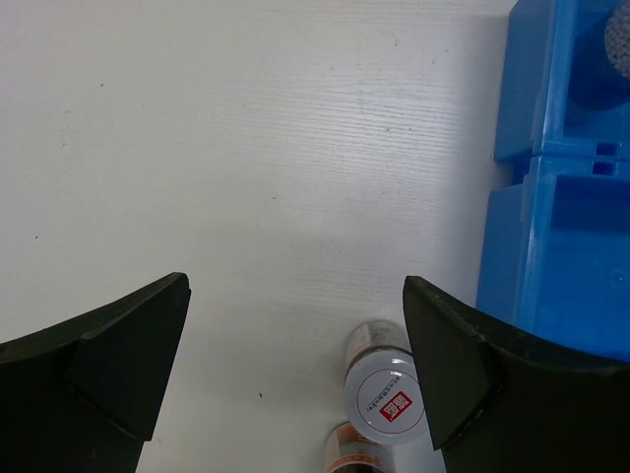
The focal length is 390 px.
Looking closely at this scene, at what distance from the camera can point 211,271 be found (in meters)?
0.36

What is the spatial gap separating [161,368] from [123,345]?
0.097 feet

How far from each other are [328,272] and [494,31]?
0.818ft

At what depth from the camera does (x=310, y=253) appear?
0.35 metres

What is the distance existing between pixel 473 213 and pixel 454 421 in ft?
0.88

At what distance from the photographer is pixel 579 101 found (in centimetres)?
28.4

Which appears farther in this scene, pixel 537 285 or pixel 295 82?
pixel 295 82

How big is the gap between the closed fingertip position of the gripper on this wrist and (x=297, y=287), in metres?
0.21

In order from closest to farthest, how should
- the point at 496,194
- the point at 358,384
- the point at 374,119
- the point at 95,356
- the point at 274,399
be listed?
the point at 95,356 < the point at 358,384 < the point at 496,194 < the point at 374,119 < the point at 274,399

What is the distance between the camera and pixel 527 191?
22.9 centimetres

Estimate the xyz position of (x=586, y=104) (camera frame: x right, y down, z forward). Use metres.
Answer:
(0.207, -0.100, 0.283)

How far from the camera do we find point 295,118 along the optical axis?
34.6cm

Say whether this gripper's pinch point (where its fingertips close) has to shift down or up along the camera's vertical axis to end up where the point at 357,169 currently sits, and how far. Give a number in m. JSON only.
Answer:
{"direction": "up", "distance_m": 0.079}

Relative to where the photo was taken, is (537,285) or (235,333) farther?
(235,333)

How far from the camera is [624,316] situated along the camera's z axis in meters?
0.32

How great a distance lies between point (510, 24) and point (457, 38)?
1.60 inches

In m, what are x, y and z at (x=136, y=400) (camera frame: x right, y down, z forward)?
(-0.048, 0.045, 0.108)

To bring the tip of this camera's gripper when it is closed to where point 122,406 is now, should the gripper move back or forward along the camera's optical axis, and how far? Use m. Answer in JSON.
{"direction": "back", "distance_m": 0.049}

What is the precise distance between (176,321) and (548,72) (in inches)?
9.30

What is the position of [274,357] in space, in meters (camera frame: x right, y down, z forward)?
(-0.031, 0.109, 0.361)

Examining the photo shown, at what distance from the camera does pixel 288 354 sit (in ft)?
1.18

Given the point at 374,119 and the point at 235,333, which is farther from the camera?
the point at 235,333

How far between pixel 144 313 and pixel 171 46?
0.32 metres

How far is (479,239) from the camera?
0.33 meters

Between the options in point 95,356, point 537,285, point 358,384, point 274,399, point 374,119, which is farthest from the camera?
point 274,399

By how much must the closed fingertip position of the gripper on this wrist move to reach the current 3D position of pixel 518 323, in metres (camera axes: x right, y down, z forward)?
(0.131, 0.033, 0.079)

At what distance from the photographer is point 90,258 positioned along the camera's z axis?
376mm
